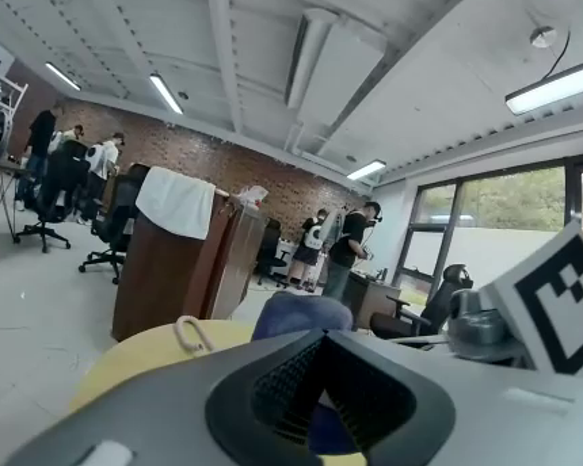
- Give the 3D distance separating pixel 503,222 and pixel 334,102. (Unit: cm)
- 257 centimeters
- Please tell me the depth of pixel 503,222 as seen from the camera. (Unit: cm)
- 172 centimeters
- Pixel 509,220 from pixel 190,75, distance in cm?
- 503 centimeters
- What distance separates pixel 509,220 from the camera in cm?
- 165 centimeters
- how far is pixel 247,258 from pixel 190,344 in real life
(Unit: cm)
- 130 centimeters
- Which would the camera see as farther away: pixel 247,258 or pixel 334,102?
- Pixel 334,102
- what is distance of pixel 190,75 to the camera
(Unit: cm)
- 272 centimeters
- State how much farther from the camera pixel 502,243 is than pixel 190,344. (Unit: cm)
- 134 centimeters
